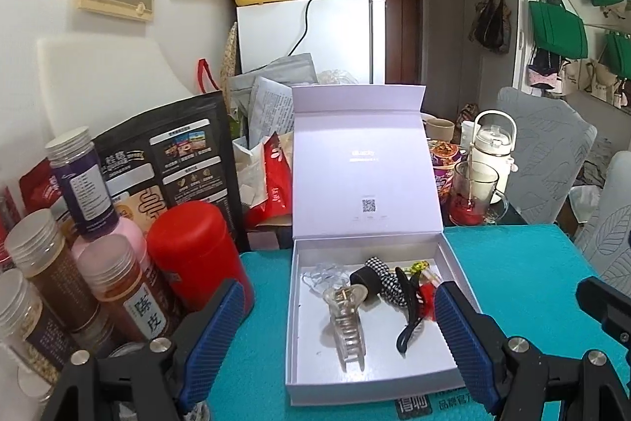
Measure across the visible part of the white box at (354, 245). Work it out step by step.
Real size: about 22.7 cm
Edge pixels: (294, 244), (450, 247)
Apparent size = sqrt((450 - 294)^2 + (247 - 244)^2) = 156 px
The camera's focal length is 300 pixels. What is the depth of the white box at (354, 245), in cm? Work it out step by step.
Distance = focal length * real size / apparent size = 300 * 22.7 / 156 = 43.7 cm
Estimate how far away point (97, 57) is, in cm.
33.0
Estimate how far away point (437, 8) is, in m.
2.87
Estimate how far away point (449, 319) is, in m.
0.10
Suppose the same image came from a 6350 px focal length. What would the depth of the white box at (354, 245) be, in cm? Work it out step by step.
Distance = focal length * real size / apparent size = 6350 * 22.7 / 156 = 924.0 cm
